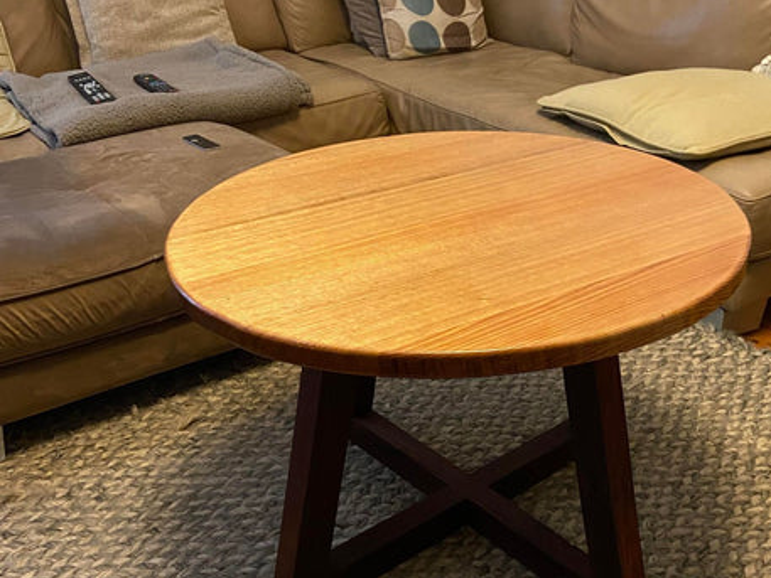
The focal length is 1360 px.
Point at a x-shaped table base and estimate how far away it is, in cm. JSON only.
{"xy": [461, 499], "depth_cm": 198.7}
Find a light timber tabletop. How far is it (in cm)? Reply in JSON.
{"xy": [456, 255], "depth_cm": 175.5}
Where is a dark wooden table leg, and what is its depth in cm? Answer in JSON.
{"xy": [606, 492], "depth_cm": 177.6}
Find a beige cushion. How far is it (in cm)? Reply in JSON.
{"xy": [702, 112], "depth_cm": 244.2}
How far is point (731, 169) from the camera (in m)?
2.378
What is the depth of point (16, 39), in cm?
296.0
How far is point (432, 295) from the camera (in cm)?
166.6
